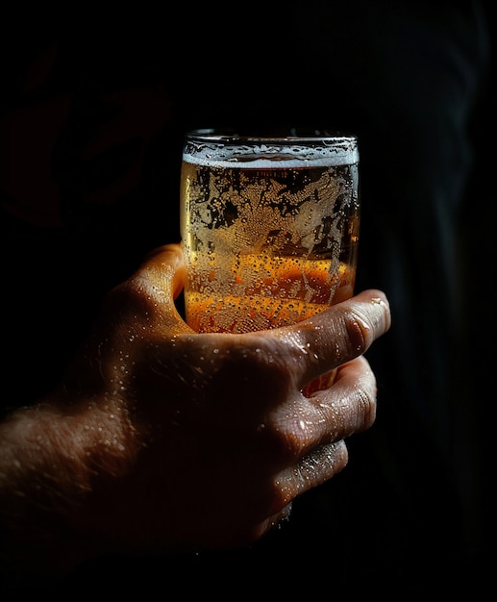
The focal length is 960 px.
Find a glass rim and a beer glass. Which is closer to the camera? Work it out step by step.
Glass rim: pixel (269, 136), depth ≈ 46.3 cm
Beer glass: pixel (267, 228), depth ≈ 40.8 cm
Comparison: 40.8 < 46.3
Closer: beer glass
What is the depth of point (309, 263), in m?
0.417
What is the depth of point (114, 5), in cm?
51.9
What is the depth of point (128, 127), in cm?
52.8
